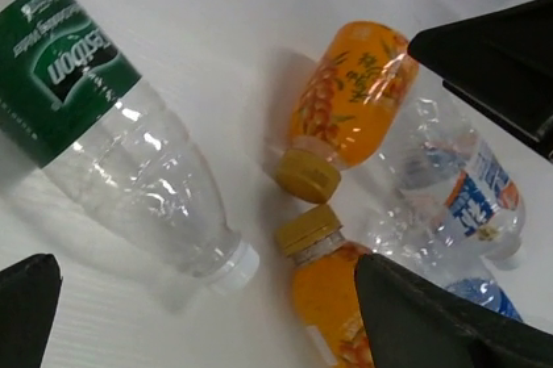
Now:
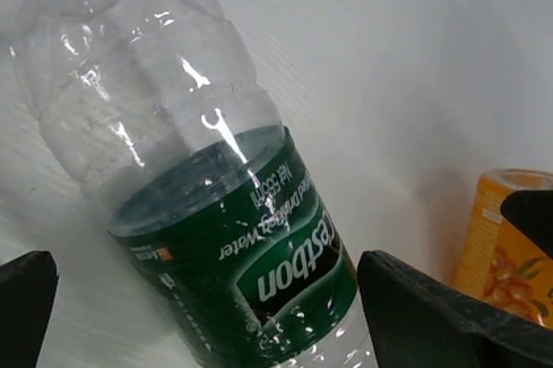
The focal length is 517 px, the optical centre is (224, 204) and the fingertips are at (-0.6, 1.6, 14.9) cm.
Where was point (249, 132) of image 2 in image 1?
out of view
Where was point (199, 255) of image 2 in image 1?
[1, 59]
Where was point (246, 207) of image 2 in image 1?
[21, 16]
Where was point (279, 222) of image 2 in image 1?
[53, 27]
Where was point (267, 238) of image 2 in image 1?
[46, 37]
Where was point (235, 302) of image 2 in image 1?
[38, 89]
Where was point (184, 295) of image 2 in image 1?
[2, 94]
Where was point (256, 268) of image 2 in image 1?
[43, 59]
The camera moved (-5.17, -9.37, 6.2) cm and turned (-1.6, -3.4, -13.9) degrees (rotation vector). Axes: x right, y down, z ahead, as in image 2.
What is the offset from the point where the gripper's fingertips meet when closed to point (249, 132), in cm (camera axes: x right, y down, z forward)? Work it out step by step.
In image 1: out of view, so can't triangulate
Estimated depth ~ 14.4 cm
Right of the camera = (x - centre x) * depth / focal length = (249 - 224) * 14.4 / 517 = 0.7 cm
Down from the camera = (y - centre y) * depth / focal length = (132 - 204) * 14.4 / 517 = -2.0 cm
Offset = (right, down, depth) - fingertips = (0.7, -2.0, 14.4) - (-0.6, 1.6, 14.9) = (1.3, -3.6, -0.5) cm
Would closing now pinch that exact spot? no
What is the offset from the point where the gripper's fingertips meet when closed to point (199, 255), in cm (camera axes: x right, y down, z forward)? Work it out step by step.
In image 1: (1, 59)
Lens distortion: small
Corrected for the turn = (1, 59) rotated by (1.6, 3.4, 13.9) degrees = (76, 1)
Disparity in y = 1 - 255 = -254 px
Pixels from centre = 1 - 204 = -203 px
Depth = (focal length * move down - pixels from centre * move ahead) / disparity = (517 * (-9.37) - (-203) * 6.2) / (-254) = (-4844.29 - (-1258.6)) / (-254) = -3585.69 / (-254) = 14.1 cm
Right of the camera = (x - centre x) * depth / focal length = (199 - 224) * 14.1 / 517 = -0.7 cm
Down from the camera = (y - centre y) * depth / focal length = (255 - 204) * 14.1 / 517 = 1.4 cm
Offset = (right, down, depth) - fingertips = (-0.7, 1.4, 14.1) - (-0.6, 1.6, 14.9) = (-0.1, -0.2, -0.8) cm
Would closing now pinch that exact spot? yes
